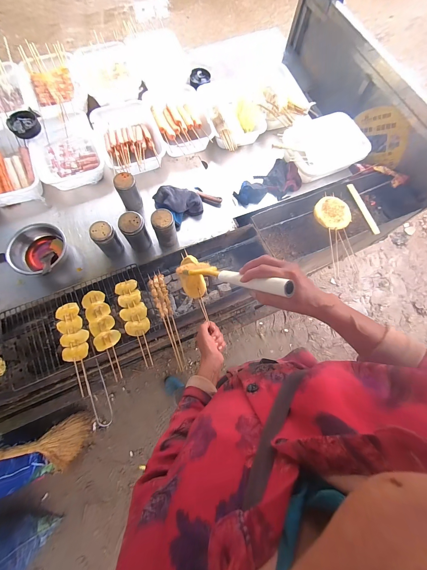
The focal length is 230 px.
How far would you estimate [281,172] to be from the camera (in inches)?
31.71

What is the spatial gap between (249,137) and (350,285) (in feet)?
3.77

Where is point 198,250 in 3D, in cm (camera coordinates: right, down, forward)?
(-4.7, -10.8, 73.7)

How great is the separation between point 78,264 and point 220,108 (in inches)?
29.09

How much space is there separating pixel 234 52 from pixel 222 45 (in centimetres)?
6.1

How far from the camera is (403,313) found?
1509 millimetres

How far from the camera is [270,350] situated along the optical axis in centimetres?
141.0

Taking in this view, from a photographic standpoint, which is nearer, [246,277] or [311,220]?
[246,277]

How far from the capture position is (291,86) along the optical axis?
0.86m

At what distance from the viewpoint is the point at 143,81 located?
865mm

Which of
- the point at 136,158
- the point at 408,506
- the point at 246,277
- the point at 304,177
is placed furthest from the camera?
the point at 304,177

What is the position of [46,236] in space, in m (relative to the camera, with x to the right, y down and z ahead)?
(-0.480, -0.140, 0.668)

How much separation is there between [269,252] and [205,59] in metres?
0.87

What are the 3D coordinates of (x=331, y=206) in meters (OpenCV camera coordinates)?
(0.387, -0.255, 0.760)

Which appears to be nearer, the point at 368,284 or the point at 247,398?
the point at 247,398

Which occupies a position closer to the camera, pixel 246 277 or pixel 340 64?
pixel 246 277

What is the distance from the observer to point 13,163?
752mm

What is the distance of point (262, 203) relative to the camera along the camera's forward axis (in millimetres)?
827

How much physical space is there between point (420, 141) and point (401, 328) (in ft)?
3.87

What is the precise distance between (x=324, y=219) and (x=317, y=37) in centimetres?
76.1

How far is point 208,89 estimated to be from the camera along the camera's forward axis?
0.86 meters

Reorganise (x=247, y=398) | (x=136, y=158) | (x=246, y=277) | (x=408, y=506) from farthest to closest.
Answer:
(x=136, y=158) → (x=246, y=277) → (x=247, y=398) → (x=408, y=506)

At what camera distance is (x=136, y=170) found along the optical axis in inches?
28.73
